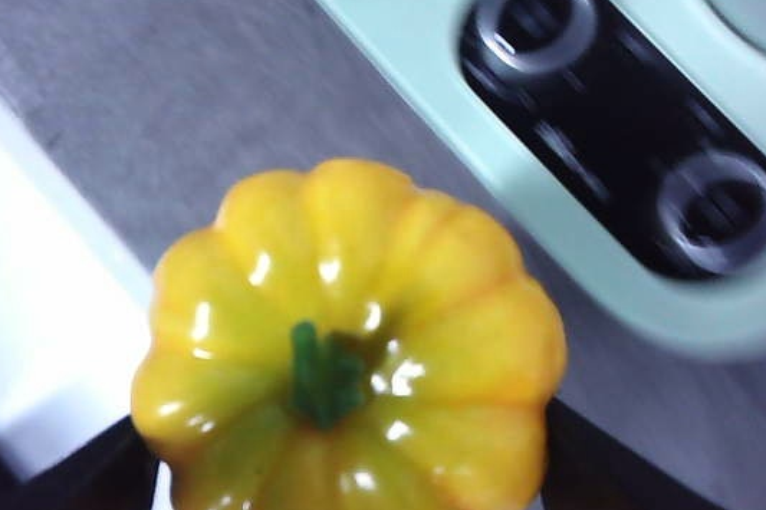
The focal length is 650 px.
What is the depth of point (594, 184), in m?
0.22
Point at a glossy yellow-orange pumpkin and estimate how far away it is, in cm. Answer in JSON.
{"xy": [348, 378], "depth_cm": 10.3}
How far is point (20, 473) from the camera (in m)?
0.34
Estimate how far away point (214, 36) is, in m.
0.31
